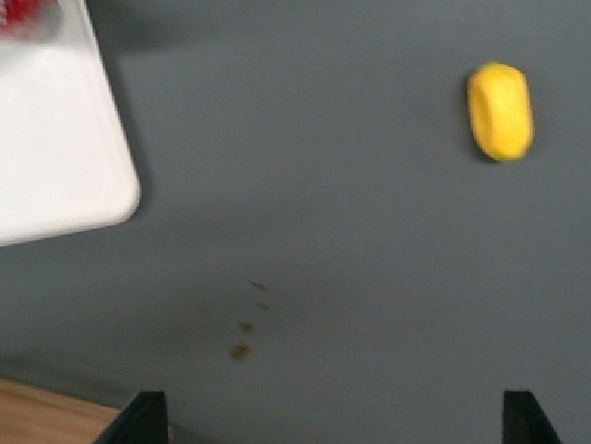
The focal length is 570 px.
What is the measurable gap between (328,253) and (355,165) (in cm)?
8.7

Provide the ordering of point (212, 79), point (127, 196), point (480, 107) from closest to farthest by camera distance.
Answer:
point (480, 107), point (212, 79), point (127, 196)

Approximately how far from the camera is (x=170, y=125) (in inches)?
19.91

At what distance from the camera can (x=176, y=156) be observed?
1.685 ft

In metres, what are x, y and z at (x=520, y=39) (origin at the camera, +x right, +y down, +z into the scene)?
(0.191, -0.155, 0.459)

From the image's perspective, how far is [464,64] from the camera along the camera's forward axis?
1.539ft

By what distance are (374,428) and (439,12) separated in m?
0.409

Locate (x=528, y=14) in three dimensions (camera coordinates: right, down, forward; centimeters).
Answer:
(19.5, -17.5, 45.3)

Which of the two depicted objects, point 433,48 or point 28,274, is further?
point 28,274

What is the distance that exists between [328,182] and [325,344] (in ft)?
0.530

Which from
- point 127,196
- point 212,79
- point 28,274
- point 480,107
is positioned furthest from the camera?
point 28,274

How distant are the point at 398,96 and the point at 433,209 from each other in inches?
4.22

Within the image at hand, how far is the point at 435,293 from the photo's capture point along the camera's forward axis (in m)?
0.535

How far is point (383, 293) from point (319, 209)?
0.337ft

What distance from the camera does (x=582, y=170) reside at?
1.603 feet

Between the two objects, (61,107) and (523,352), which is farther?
(523,352)

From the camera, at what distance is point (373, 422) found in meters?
0.583

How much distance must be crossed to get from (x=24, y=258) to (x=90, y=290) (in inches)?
2.57

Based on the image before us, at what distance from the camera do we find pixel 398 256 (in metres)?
0.527

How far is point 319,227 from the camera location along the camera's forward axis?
0.524 metres

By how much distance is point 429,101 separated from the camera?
18.95 inches

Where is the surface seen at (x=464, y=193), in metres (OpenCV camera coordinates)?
(0.154, -0.026, 0.503)

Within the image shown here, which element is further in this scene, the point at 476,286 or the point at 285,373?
the point at 285,373
